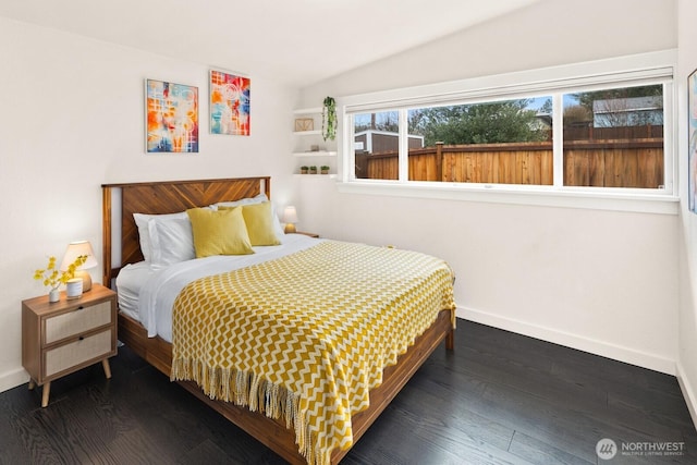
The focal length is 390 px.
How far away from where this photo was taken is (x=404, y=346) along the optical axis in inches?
87.4

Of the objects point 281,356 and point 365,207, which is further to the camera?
point 365,207

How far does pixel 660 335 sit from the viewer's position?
2.77 meters

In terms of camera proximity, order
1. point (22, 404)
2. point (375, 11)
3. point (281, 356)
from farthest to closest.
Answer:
point (375, 11) > point (22, 404) > point (281, 356)

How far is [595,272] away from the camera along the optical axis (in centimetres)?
299

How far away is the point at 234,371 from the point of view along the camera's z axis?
1.95 m

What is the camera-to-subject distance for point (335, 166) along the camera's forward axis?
15.0ft

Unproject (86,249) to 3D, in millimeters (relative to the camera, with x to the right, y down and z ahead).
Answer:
(-1772, 118, 2662)

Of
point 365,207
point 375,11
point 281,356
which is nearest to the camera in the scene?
point 281,356

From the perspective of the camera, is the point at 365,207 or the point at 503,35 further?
the point at 365,207

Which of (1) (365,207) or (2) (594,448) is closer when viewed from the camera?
(2) (594,448)

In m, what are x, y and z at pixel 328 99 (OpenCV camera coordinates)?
(-0.22, -1.46, 4.33)

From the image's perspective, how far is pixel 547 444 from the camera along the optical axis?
2021 mm

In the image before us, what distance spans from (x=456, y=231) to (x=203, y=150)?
248 cm

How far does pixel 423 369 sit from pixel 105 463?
1.91 m

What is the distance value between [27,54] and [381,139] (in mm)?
2987

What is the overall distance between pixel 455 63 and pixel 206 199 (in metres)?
2.59

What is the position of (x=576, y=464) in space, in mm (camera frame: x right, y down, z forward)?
(1096, 1114, 1890)

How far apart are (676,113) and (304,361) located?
9.48 feet

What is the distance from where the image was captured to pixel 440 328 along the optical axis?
288 centimetres

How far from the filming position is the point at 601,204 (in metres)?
2.92

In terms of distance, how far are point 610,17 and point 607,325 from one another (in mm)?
2233

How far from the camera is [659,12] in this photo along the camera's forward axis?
2.63 meters
